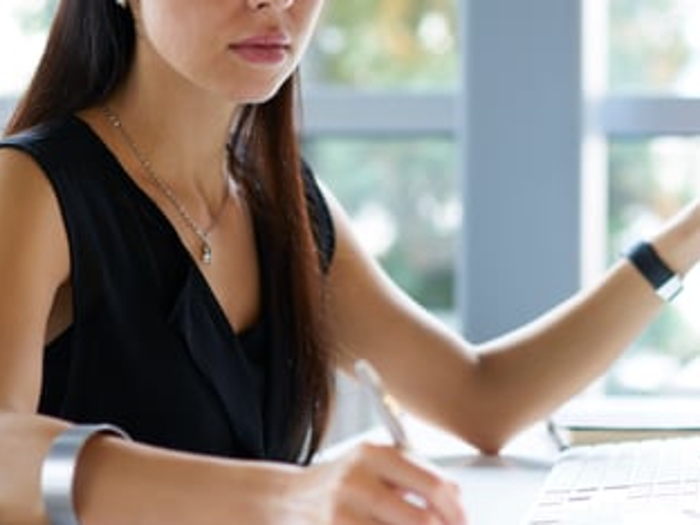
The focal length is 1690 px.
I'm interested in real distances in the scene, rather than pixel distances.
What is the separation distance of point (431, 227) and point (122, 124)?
51.4 inches

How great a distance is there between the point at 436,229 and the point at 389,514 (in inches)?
73.5

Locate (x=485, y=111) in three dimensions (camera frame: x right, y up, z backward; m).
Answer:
(0.21, 0.23, -2.61)

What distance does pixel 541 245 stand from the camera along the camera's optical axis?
2599 millimetres

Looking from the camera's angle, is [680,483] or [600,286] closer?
[680,483]

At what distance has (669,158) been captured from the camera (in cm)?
270

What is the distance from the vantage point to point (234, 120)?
1.84 meters

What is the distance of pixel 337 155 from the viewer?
9.74 ft

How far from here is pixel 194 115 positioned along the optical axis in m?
1.73

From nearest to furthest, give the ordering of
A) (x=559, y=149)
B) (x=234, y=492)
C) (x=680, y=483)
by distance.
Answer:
(x=234, y=492) → (x=680, y=483) → (x=559, y=149)

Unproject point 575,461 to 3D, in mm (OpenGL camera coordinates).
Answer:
(222, -196, -1654)

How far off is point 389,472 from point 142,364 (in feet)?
1.62

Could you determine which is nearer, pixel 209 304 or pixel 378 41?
pixel 209 304

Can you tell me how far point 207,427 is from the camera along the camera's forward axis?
159cm

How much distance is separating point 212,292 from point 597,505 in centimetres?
46

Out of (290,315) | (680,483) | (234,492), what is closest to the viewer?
(234,492)

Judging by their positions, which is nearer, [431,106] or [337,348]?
[337,348]

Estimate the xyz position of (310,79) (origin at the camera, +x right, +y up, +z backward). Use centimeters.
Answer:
(-7, 33, -301)

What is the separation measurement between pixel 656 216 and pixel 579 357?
0.92 meters

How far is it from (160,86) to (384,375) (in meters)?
0.44

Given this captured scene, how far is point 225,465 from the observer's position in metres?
1.21

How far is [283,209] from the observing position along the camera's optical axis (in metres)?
1.81

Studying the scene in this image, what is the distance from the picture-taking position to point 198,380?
1.60 meters
